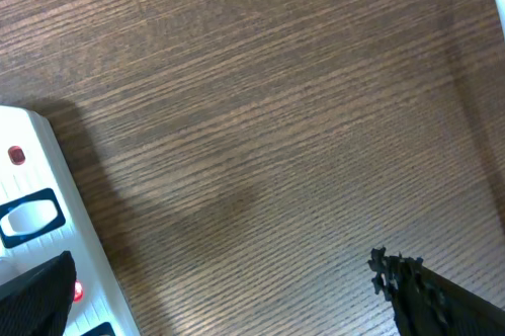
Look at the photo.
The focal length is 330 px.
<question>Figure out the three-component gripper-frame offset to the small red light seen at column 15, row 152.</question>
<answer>left: 3.2 in, then up: 0.8 in, then forward: 1.5 in</answer>
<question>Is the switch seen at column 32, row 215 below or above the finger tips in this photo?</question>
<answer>above</answer>
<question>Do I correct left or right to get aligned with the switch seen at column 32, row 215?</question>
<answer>left</answer>
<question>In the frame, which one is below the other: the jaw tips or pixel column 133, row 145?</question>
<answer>the jaw tips</answer>
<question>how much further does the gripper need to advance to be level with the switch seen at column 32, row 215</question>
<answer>1.0 in</answer>
